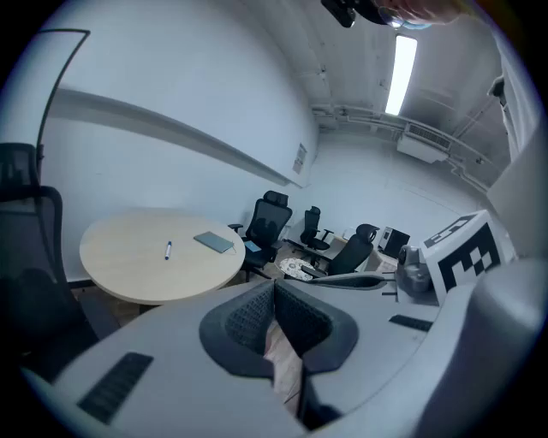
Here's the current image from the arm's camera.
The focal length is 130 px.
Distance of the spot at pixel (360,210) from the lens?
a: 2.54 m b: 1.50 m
a
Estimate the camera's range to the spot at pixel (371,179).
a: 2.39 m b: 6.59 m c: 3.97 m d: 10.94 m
a
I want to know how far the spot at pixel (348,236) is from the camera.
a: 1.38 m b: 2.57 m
b
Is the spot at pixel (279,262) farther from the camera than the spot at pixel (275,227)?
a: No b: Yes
b
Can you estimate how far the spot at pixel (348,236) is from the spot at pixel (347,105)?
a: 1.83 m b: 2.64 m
b
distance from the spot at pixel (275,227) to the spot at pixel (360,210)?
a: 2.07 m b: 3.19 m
a
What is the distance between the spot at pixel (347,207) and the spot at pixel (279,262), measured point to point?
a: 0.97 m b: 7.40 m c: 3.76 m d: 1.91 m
d
